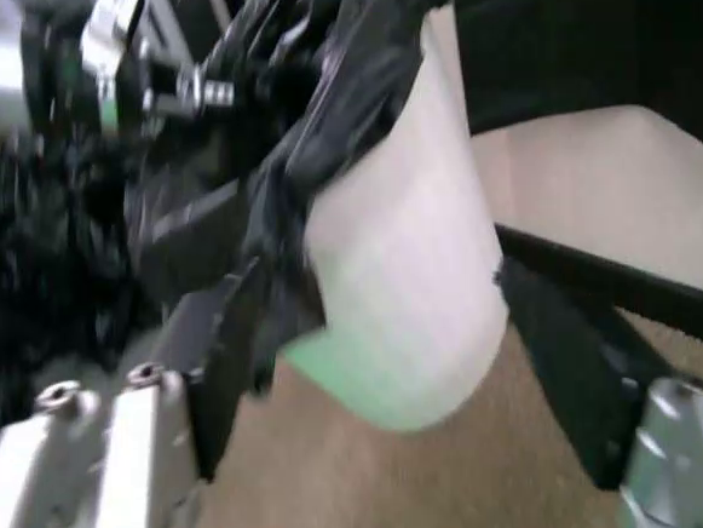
Which is more close to camera, the surface at (47, 176) or the surface at (558, 7)?

The surface at (558, 7).

What depth does the camera see the surface at (695, 285) at?

~17.7 in.

What is the depth value of the surface at (76, 239)?

~31.4 in.

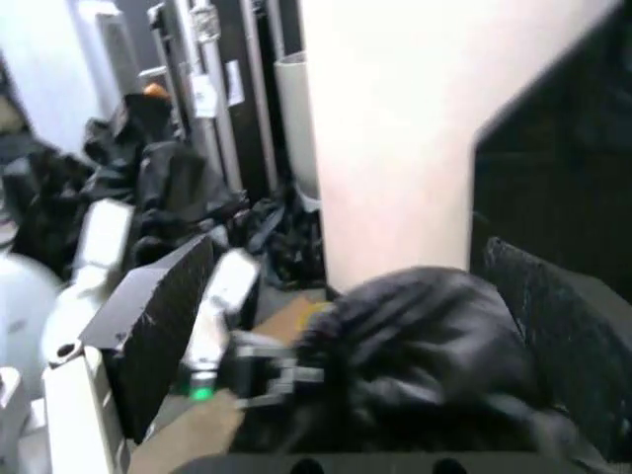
What depth does the camera see the surface at (593, 271) at?

~15.1 in.

